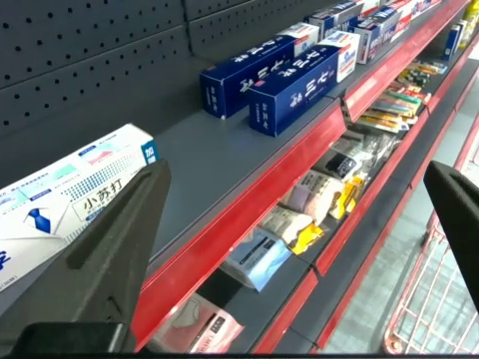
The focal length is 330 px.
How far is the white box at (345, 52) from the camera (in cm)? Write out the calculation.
Physical span ≈ 6.3 cm
Edge pixels: (335, 31), (354, 69)
Span in the image = √((354 − 335)² + (69 − 31)²) = 42 px
Depth = focal length × physical span ÷ span in the image = 330 × 6.3 ÷ 42 = 49.5 cm
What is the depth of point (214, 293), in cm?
70.5
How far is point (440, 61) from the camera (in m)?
1.505
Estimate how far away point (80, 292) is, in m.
0.074
